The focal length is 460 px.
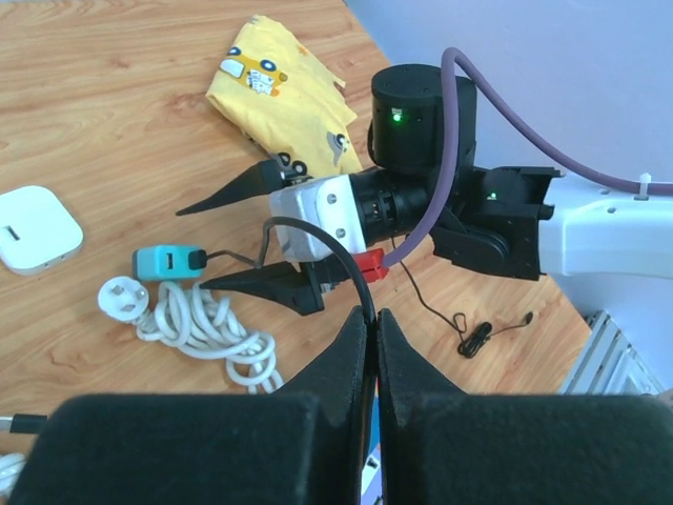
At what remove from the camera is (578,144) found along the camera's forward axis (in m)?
0.636

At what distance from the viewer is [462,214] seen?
0.320 metres

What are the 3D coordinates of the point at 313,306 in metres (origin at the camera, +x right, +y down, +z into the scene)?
(-0.015, 0.038, 0.320)

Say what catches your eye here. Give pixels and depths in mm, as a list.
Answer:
- yellow printed cloth [283,89]: 535 mm

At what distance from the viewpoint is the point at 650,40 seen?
0.527 metres

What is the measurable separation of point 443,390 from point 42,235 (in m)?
0.394

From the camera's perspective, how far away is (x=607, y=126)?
1.973ft

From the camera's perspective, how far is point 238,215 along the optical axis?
0.485m

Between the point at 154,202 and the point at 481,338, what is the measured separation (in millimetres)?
401

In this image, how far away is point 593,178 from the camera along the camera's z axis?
29.5cm

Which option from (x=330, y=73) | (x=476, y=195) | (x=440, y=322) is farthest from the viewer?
(x=330, y=73)

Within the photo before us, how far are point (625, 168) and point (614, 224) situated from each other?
429 millimetres

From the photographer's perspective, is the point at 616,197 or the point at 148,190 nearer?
the point at 616,197

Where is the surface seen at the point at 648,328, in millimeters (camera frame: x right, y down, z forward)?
(503, 123, 686)

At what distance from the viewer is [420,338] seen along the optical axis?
525 mm

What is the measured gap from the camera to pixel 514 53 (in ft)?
2.115

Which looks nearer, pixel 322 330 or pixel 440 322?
pixel 322 330

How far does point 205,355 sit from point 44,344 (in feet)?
0.383
